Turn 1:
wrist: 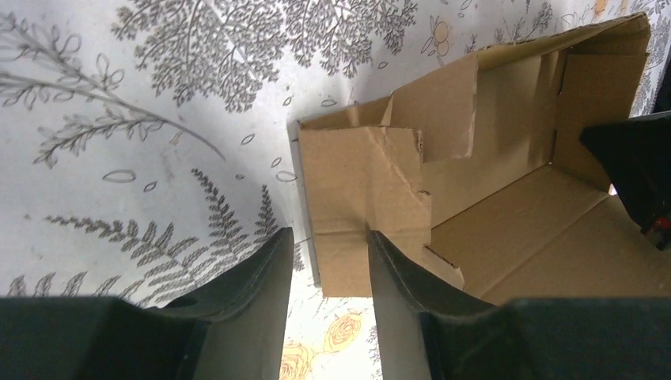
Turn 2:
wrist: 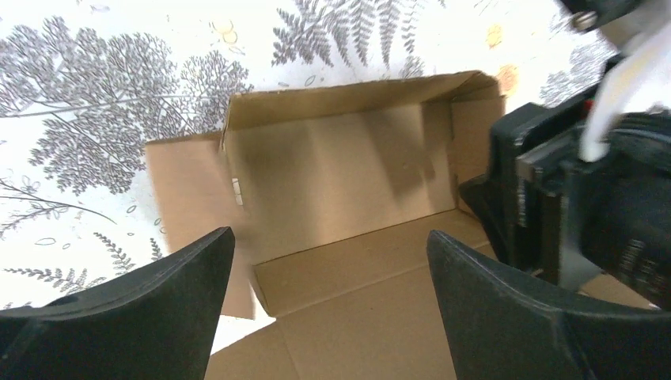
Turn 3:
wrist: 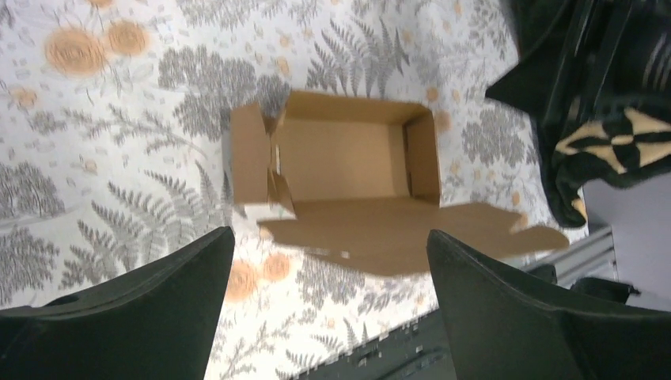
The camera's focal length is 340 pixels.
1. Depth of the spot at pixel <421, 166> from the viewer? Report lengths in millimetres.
It's about 415 millimetres away.
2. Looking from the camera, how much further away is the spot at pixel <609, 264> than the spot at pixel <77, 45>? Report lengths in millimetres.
Around 380 millimetres deeper.
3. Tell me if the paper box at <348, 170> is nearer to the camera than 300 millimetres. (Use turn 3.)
no
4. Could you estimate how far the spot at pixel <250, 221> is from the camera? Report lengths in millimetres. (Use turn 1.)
Somewhere near 140 millimetres.
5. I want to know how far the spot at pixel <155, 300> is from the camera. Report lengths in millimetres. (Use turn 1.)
I'd estimate 127 millimetres.
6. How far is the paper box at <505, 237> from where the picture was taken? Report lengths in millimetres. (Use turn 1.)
Close to 210 millimetres.
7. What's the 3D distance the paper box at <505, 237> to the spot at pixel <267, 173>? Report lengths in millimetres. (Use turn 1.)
Close to 155 millimetres.
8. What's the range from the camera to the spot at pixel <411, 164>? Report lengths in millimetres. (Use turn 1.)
Roughly 144 millimetres from the viewpoint.
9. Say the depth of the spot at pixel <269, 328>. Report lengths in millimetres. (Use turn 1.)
95 millimetres from the camera.
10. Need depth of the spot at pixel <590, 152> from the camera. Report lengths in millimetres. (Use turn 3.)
Approximately 504 millimetres.
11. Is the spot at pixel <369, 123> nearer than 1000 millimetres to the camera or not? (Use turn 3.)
yes
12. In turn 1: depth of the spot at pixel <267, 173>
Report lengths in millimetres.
Around 138 millimetres.
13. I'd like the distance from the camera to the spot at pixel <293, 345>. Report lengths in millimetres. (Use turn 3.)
That's 354 millimetres.
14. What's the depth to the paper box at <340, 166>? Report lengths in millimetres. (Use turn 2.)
Approximately 240 millimetres.
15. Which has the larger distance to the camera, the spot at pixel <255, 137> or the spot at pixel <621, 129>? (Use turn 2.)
The spot at pixel <255, 137>, by depth.
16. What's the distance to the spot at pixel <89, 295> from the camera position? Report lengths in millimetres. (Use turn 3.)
About 78 millimetres.
